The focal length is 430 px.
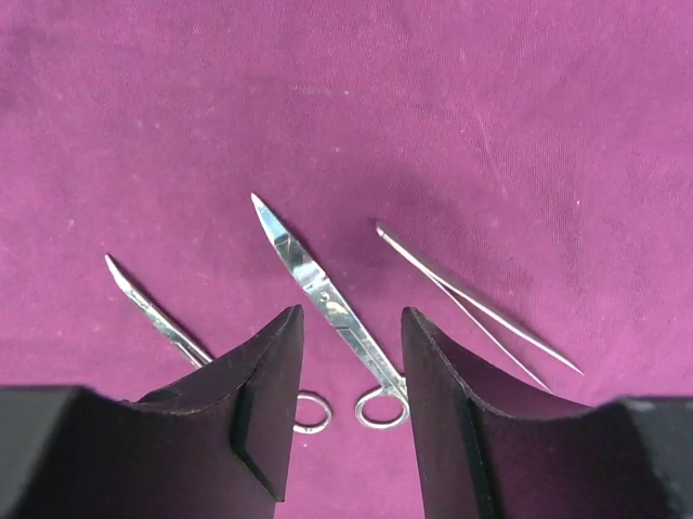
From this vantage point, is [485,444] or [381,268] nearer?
[485,444]

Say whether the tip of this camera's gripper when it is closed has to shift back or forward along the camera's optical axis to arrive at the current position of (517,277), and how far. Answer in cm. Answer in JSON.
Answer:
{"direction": "forward", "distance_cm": 2.4}

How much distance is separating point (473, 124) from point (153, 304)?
0.137m

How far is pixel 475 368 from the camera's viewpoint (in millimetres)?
92

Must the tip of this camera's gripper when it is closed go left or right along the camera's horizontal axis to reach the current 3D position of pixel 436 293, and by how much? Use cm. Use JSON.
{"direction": "right", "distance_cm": 3.5}

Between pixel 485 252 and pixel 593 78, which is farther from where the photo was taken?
pixel 485 252

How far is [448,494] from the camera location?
78mm

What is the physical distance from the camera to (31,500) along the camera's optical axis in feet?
0.102

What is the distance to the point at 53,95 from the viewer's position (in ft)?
0.415

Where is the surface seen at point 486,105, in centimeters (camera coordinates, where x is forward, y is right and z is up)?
(13.8, 4.3, 5.2)

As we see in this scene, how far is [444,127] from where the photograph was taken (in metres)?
0.140

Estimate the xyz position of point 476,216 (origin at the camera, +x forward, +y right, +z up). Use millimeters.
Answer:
(158, 45, 18)

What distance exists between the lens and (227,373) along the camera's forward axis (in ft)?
0.286

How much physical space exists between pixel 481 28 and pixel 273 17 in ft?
0.201

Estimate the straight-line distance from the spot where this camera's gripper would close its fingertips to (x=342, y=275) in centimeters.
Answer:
2.3

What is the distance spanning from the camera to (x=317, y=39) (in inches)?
4.90

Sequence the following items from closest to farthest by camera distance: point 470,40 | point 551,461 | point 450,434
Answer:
point 551,461 < point 450,434 < point 470,40

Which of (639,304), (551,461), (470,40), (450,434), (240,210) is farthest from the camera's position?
(639,304)

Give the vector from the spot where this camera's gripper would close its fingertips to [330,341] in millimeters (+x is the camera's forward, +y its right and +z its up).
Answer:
(34, -9, -14)

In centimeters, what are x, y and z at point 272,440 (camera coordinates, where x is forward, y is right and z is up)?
(9.8, -1.9, -4.0)

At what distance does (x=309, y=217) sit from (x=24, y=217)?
0.321 feet

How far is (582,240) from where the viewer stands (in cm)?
16.7

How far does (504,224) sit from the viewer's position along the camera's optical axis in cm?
16.0

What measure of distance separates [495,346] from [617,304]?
0.056 m

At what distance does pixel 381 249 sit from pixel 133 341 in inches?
4.32

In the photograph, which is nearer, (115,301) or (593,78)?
(593,78)

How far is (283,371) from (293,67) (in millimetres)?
89
